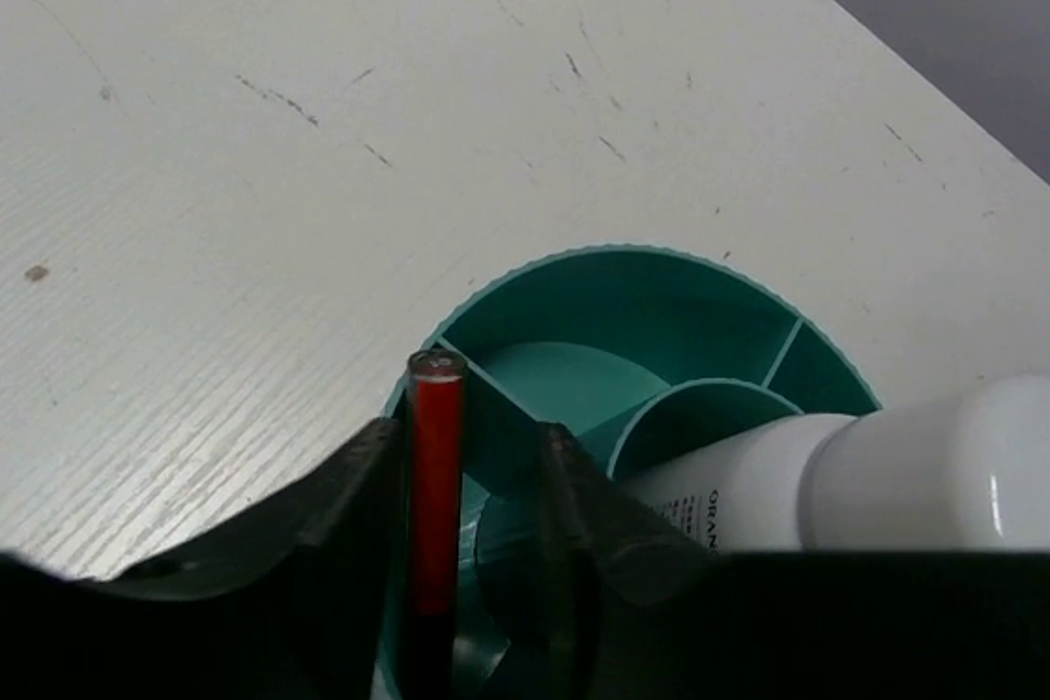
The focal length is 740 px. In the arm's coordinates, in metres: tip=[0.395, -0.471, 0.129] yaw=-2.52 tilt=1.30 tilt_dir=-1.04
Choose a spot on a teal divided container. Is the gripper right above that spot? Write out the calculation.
Teal divided container: pixel (659, 354)
Going straight down, the gripper lands at: (456, 446)
Offset right in the image ~ 0.082 m
Offset up in the image ~ 0.053 m
Image right, in the arm's axes = (cos(yaw), sin(yaw)) = (cos(-2.52), sin(-2.52)) = (-0.813, -0.582)
Image up, in the arm's axes = (-sin(yaw), cos(yaw)) = (0.582, -0.813)
Move = offset right * image right + offset up * image up = 0.082 * (-0.813, -0.582) + 0.053 * (0.582, -0.813) = (-0.036, -0.091) m
Target = tip + move = (0.395, -0.471) + (-0.036, -0.091) = (0.359, -0.562) m
Distance to move = sqrt((-0.036)**2 + (-0.091)**2) = 0.098 m
Lined up (within 0.02 m)? 0.098 >= 0.02, so no
